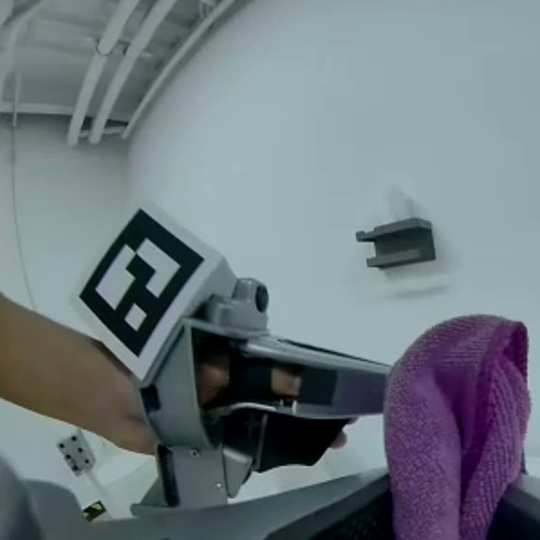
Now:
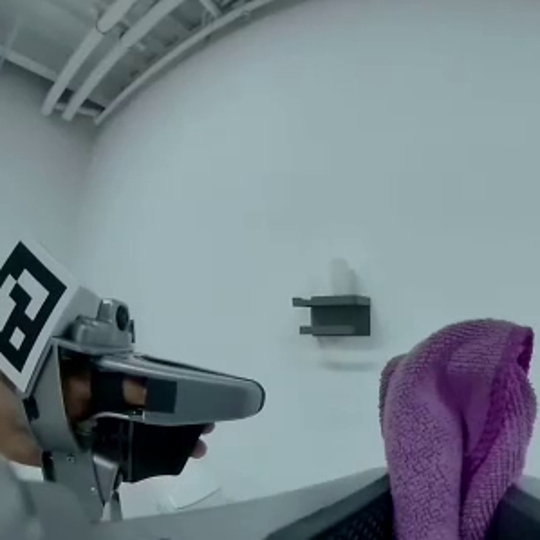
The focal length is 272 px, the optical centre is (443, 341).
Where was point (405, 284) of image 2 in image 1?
[464, 201]
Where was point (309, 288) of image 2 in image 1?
[370, 220]
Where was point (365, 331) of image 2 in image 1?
[430, 255]
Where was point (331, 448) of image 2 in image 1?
hidden
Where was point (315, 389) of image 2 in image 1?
[388, 320]
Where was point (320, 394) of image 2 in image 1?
[394, 324]
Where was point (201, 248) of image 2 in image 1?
[256, 211]
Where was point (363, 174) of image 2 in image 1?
[403, 103]
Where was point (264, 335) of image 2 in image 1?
[332, 277]
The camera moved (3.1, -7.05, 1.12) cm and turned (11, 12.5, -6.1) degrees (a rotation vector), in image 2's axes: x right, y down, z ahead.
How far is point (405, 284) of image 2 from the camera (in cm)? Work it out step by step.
In image 1: (464, 201)
Lens distortion: too large to triangulate
Estimated depth ≈ 63.2 cm
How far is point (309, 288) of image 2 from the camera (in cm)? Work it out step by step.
In image 1: (370, 220)
Lens distortion: too large to triangulate
Estimated depth ≈ 65.2 cm
